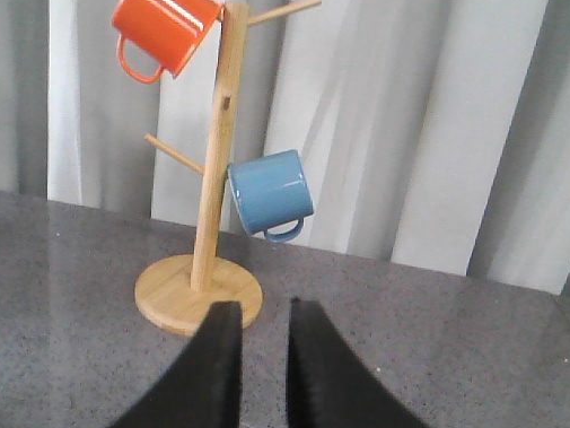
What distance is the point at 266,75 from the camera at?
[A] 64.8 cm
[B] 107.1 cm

A

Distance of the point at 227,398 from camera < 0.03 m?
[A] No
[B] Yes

A

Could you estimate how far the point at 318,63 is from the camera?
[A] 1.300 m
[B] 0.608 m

B

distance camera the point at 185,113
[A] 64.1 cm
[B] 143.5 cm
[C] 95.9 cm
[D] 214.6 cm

A

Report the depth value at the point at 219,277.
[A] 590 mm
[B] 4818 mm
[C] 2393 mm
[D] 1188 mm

A

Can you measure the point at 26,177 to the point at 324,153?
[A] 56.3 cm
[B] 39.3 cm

B

